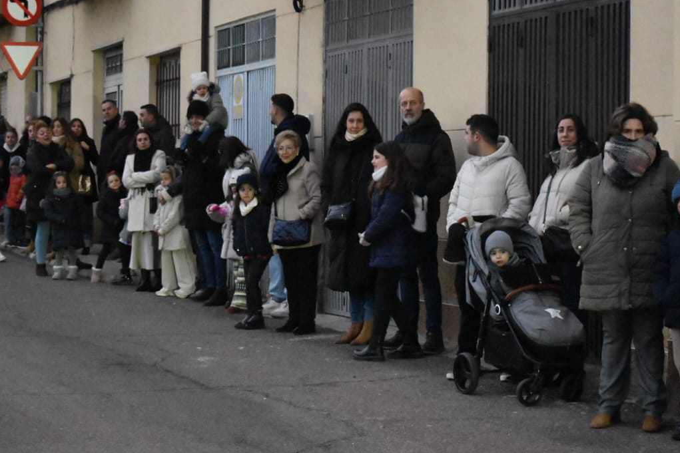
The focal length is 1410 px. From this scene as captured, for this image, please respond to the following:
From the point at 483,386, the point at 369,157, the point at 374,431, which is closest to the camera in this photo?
the point at 374,431

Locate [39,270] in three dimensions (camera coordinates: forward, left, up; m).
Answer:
(16.71, 3.54, -0.52)

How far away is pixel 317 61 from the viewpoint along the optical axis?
14.1 metres

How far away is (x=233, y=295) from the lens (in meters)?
13.8

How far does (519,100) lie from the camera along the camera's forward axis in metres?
10.9

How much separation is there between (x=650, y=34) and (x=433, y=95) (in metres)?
3.00

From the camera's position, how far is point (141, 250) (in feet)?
50.2

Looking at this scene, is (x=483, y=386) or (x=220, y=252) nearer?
(x=483, y=386)

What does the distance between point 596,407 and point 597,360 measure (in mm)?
1236

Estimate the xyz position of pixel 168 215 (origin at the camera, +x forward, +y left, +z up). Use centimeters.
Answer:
(1448, 175, 11)

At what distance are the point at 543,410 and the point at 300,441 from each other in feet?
5.92

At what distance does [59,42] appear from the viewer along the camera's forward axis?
74.8ft

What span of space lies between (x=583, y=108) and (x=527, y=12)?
3.63 feet

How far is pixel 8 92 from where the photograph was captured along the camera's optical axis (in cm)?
2697

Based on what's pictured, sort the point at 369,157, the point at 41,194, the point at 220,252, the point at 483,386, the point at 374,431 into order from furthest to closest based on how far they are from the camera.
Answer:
the point at 41,194 > the point at 220,252 > the point at 369,157 > the point at 483,386 > the point at 374,431

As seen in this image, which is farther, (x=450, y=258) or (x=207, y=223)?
(x=207, y=223)

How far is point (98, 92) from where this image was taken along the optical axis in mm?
21249

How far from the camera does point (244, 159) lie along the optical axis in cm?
1297

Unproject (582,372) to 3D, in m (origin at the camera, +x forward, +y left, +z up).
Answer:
(9.03, -1.55, -0.94)

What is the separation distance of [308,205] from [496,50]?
2.10 metres

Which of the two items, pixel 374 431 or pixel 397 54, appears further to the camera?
pixel 397 54

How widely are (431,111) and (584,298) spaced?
323 centimetres

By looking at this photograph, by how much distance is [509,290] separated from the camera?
29.4 feet
